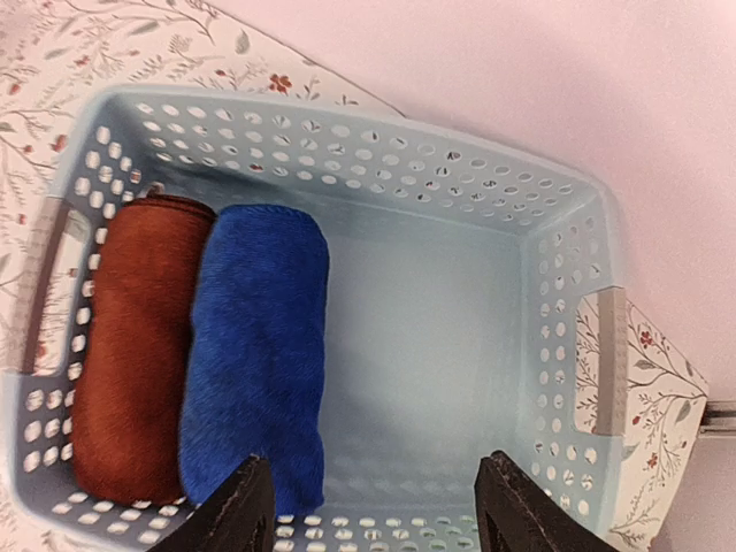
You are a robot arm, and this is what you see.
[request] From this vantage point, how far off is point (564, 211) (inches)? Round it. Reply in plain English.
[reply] Along the camera's viewing axis, point (564, 211) is 9 in out.
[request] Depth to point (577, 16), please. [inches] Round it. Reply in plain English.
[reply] The distance between the lens and point (577, 16) is 6 in.
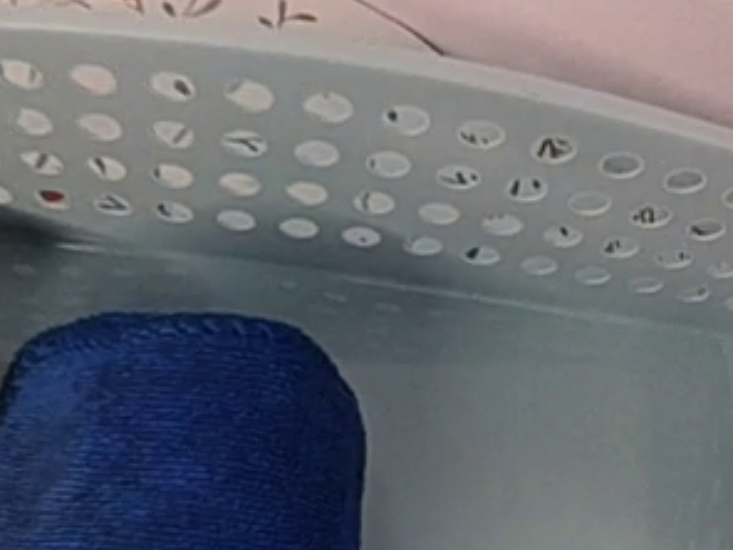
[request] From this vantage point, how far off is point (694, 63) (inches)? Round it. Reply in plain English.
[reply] Along the camera's viewing axis, point (694, 63) is 8 in out.
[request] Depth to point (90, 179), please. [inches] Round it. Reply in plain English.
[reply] The distance between the lens and point (90, 179) is 7 in.
